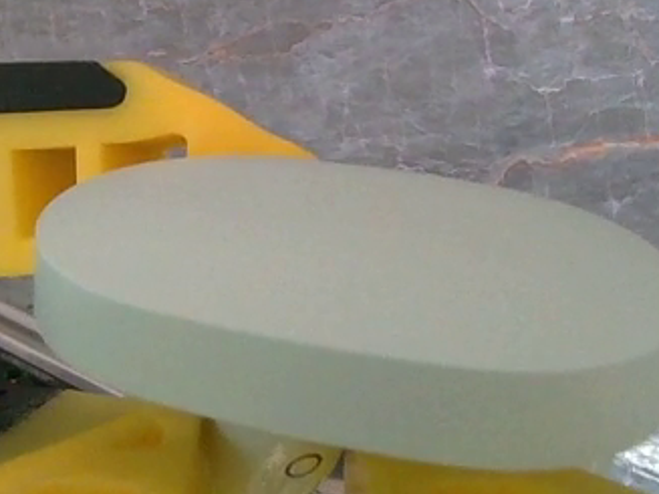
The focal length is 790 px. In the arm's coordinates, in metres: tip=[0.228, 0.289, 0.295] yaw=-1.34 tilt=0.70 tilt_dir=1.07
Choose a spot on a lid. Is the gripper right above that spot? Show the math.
Lid: pixel (371, 287)
Where the gripper would land: (286, 429)
Gap right in the image ≈ 0.022 m
Gap up in the image ≈ 0.024 m
Image right, in the arm's axes = (cos(yaw), sin(yaw)) = (cos(-1.34), sin(-1.34)) = (0.229, -0.973)
Image up, in the arm's axes = (-sin(yaw), cos(yaw)) = (0.973, 0.229)
Move = gap right * image right + gap up * image up = 0.022 * (0.229, -0.973) + 0.024 * (0.973, 0.229) = (0.028, -0.016) m
New position = tip + move = (0.228, 0.289) + (0.028, -0.016) = (0.256, 0.273) m
Distance to move = sqrt(0.028^2 + (-0.016)^2) = 0.032 m
Lined up (within 0.02 m)? 0.032 >= 0.02, so no
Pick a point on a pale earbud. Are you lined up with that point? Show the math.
Pale earbud: pixel (277, 458)
Where the gripper would land: (286, 429)
Gap right in the image ≈ -0.002 m
Gap up in the image ≈ -0.005 m
Image right, in the arm's axes = (cos(yaw), sin(yaw)) = (cos(-1.34), sin(-1.34)) = (0.229, -0.973)
Image up, in the arm's axes = (-sin(yaw), cos(yaw)) = (0.973, 0.229)
Move = gap right * image right + gap up * image up = -0.002 * (0.229, -0.973) + (-0.005) * (0.973, 0.229) = (-0.005, 0.001) m
New position = tip + move = (0.228, 0.289) + (-0.005, 0.001) = (0.223, 0.290) m
Distance to move = sqrt((-0.005)^2 + 0.001^2) = 0.005 m
Lined up (within 0.02 m)? 0.005 < 0.02, so yes
